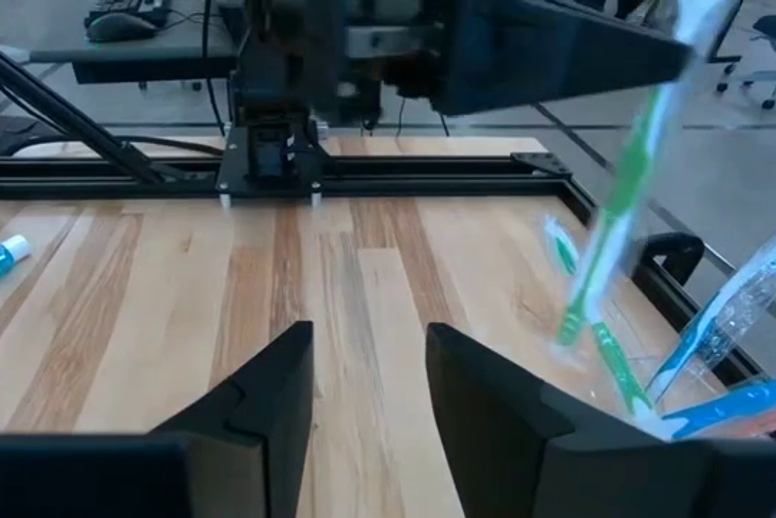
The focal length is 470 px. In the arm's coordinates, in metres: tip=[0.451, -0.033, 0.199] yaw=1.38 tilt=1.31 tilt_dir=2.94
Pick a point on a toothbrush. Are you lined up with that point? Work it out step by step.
Toothbrush: pixel (657, 115)
Spot straight below the gripper: below the image
Gap right in the image ≈ 0.111 m
Gap up in the image ≈ 0.091 m
Image right, in the arm's axes = (cos(yaw), sin(yaw)) = (cos(1.38), sin(1.38)) = (0.190, 0.982)
Image up, in the arm's axes = (-sin(yaw), cos(yaw)) = (-0.982, 0.190)
Move = gap right * image right + gap up * image up = 0.111 * (0.190, 0.982) + 0.091 * (-0.982, 0.190) = (-0.068, 0.126) m
Target = tip + move = (0.451, -0.033) + (-0.068, 0.126) = (0.383, 0.093) m
Distance to move = sqrt((-0.068)^2 + 0.126^2) = 0.143 m
Lined up (within 0.02 m)? 0.143 >= 0.02, so no
